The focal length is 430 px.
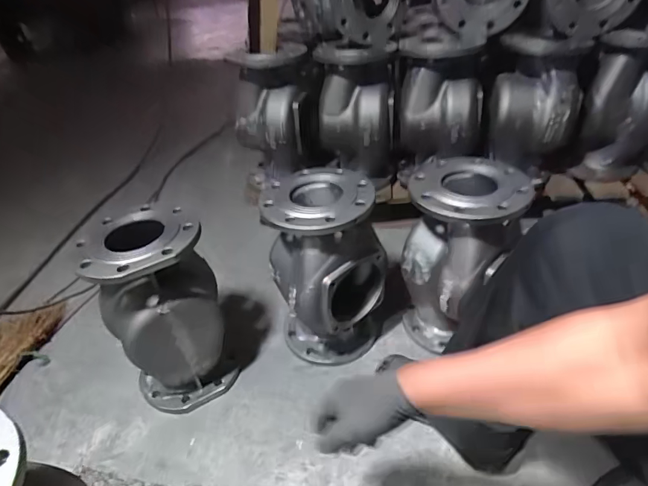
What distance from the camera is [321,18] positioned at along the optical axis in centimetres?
113.3

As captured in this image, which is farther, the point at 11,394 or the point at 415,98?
the point at 415,98

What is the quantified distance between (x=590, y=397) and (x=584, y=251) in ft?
0.499

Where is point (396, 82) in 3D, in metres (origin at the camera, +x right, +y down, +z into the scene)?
(0.189, -0.417, 1.110)

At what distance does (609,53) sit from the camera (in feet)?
3.266

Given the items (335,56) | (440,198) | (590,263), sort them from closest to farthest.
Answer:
(590,263) < (440,198) < (335,56)

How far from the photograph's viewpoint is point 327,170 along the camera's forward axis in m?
0.865

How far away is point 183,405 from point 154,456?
0.328 feet

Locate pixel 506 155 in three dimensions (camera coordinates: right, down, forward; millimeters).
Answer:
(513, -247, 1203)

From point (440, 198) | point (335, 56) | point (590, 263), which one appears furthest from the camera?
point (335, 56)

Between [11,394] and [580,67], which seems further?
[580,67]

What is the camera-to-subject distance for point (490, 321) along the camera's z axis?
0.590m

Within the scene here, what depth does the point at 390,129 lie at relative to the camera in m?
1.222

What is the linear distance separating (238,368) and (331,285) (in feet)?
1.084

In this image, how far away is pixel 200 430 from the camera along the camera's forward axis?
0.832 metres

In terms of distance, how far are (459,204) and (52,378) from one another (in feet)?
3.098

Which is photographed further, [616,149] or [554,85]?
[616,149]

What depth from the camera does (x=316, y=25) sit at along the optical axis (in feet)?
3.873

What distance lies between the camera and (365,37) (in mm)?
1068

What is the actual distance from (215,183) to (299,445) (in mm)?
1396

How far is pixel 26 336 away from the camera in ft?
3.393

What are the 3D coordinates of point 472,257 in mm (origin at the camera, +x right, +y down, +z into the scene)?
(262, 25, 757)

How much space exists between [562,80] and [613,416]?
94.5cm
